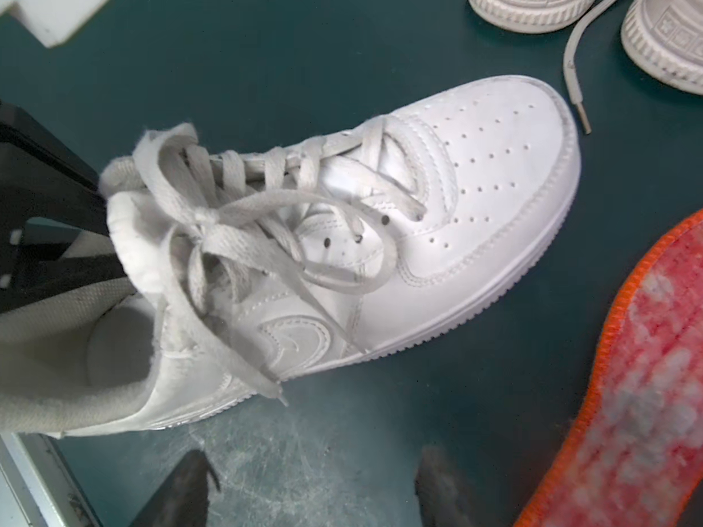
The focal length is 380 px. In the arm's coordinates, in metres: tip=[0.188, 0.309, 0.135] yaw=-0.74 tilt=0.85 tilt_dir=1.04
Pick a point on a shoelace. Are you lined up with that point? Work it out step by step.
Shoelace: pixel (231, 225)
Going straight down, the gripper lands at: (365, 444)
Error right in the picture ≈ -0.028 m
Error up in the picture ≈ 0.068 m
Picture right, in the arm's axes = (cos(yaw), sin(yaw)) = (cos(-0.74), sin(-0.74)) = (0.738, -0.674)
Picture up, in the arm's axes = (-sin(yaw), cos(yaw)) = (0.674, 0.738)
Move = error right · picture right + error up · picture up = -0.028 · (0.738, -0.674) + 0.068 · (0.674, 0.738) = (0.025, 0.069) m
Target = tip + move = (0.188, 0.309) + (0.025, 0.069) = (0.213, 0.378) m
Length of the move = √(0.025² + 0.069²) = 0.073 m
Lined up (within 0.02 m)? 0.073 ≥ 0.02, so no
